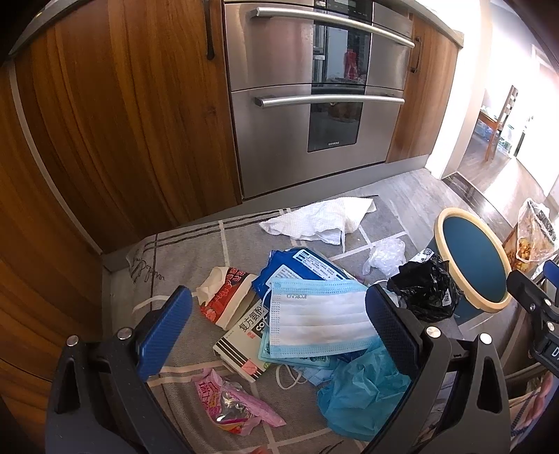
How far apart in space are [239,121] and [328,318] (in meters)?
0.429

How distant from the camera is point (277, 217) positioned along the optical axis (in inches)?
14.95

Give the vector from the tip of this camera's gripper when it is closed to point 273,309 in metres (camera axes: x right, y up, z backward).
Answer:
(-0.003, -0.053, -0.096)

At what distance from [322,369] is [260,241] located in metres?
0.231

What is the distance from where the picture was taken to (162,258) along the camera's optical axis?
34.3cm

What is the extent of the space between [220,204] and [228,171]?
108 millimetres

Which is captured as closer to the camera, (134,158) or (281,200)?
(134,158)

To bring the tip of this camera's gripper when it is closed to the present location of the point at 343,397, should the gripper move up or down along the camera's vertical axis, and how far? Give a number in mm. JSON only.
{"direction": "down", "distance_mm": 130}

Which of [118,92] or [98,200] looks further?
[98,200]

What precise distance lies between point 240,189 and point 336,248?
0.338m

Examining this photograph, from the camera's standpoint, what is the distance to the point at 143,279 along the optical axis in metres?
0.312

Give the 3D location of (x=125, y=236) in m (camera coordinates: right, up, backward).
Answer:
(-0.425, -0.020, -0.498)

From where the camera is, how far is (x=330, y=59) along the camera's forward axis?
39.2cm

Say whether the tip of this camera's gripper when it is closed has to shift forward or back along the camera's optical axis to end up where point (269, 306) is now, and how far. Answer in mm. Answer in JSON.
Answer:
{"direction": "forward", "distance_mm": 120}

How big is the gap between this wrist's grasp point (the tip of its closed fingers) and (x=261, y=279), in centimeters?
14.8

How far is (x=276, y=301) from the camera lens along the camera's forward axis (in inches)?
9.02

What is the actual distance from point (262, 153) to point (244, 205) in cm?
17.2

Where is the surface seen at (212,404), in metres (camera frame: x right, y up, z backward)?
(-0.072, -0.195, -0.172)

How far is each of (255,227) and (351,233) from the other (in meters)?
0.176

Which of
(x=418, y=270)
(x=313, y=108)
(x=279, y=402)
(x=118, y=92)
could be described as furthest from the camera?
(x=313, y=108)

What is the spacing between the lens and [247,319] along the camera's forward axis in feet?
0.872

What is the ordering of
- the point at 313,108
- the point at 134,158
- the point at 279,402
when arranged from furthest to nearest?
the point at 313,108 > the point at 134,158 > the point at 279,402

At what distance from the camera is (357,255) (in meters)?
0.348

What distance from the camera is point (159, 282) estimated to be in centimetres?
31.0

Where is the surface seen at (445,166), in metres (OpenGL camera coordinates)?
(0.895, 0.337, -0.841)

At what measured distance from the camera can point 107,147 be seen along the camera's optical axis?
0.324 meters

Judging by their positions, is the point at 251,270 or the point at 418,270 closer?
the point at 418,270
